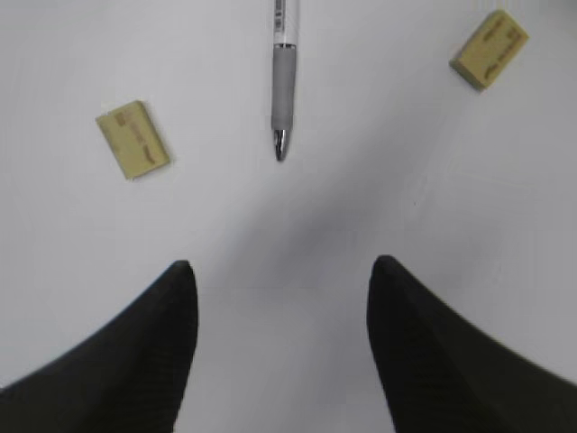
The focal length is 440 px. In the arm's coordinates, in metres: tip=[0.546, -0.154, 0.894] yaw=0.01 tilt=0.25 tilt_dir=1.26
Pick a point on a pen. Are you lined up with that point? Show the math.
Pen: pixel (284, 81)
Spot straight below the gripper: (265, 208)
Gap right in the image ≈ 0.011 m
Gap up in the image ≈ 0.064 m
Image right, in the arm's axes = (cos(yaw), sin(yaw)) = (cos(0.01), sin(0.01)) = (1.000, 0.010)
Image up, in the arm's axes = (-sin(yaw), cos(yaw)) = (-0.010, 1.000)
Move = gap right × image right + gap up × image up = 0.011 × (1.000, 0.010) + 0.064 × (-0.010, 1.000) = (0.010, 0.064) m
Target = tip + move = (0.546, -0.154) + (0.010, 0.064) = (0.556, -0.090) m
Length of the move = √(0.010² + 0.064²) = 0.065 m
Lined up (within 0.02 m)? 0.065 ≥ 0.02, so no
